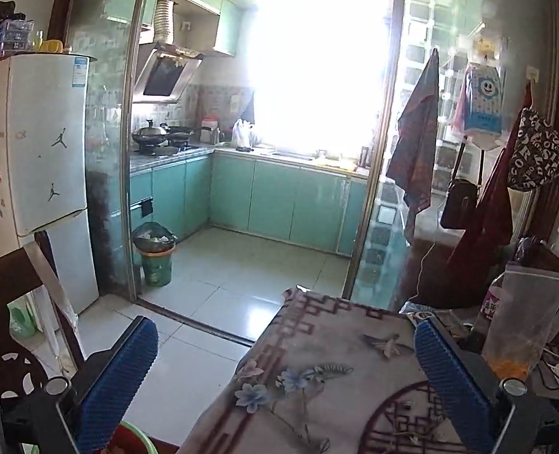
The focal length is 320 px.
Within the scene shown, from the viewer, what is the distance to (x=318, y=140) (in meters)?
2.987

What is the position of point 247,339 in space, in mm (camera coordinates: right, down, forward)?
(-178, 614, 1645)

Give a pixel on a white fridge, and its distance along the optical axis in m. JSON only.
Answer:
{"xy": [38, 169], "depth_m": 1.147}

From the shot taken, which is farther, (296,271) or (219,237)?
(219,237)

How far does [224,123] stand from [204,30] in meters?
1.041

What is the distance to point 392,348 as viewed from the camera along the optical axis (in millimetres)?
630

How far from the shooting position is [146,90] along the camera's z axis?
2259mm

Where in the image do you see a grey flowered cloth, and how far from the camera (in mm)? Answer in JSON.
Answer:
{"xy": [318, 426], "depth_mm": 429}

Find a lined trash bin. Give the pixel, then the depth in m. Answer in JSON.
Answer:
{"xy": [154, 254], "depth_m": 1.892}

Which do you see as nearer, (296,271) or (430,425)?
(430,425)

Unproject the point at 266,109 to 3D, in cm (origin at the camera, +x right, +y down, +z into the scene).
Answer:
(-13.8, -120.0, 308.4)

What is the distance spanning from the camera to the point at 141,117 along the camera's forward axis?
93.82 inches

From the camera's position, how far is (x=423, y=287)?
117.8 centimetres

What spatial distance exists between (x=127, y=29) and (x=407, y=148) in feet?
4.811

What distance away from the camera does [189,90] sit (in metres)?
3.038

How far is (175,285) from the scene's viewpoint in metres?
2.046

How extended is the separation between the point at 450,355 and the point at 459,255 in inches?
44.64

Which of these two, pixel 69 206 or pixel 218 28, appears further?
pixel 218 28

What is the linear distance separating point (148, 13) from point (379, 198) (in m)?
1.954

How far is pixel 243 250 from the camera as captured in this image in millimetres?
2678
